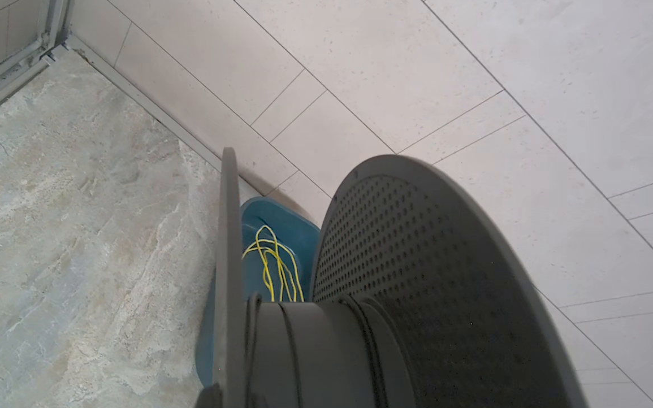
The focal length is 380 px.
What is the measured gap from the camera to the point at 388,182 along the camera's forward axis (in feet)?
0.488

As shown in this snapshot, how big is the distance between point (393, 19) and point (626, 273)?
421mm

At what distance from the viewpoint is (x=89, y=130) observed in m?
0.429

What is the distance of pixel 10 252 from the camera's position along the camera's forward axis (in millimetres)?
323

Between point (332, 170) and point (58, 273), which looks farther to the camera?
point (332, 170)

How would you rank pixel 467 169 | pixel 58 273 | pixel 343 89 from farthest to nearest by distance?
pixel 467 169 → pixel 343 89 → pixel 58 273

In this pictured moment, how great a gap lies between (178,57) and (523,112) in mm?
411

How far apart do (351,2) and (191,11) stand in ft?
0.637

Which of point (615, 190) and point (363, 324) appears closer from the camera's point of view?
point (363, 324)

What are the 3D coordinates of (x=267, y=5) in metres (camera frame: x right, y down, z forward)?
(-0.069, -0.211, 0.422)

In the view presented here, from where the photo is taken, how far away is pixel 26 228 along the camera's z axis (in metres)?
0.340

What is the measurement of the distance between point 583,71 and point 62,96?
56.6 cm

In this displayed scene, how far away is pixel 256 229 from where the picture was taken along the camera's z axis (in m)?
0.537

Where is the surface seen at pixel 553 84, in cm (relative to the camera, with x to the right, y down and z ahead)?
(20.9, -11.0, 43.9)

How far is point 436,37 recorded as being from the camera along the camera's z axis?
423mm

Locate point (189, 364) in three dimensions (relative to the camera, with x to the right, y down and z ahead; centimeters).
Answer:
(-16.1, 17.7, 42.4)

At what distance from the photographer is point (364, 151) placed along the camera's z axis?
0.538m

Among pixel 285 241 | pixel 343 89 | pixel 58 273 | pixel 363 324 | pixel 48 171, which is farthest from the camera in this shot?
pixel 285 241

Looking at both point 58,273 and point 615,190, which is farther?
point 615,190

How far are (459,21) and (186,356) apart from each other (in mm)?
440

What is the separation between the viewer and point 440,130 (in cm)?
49.8

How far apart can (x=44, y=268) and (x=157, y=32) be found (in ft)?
1.034

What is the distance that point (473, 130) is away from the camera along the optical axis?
0.488 meters
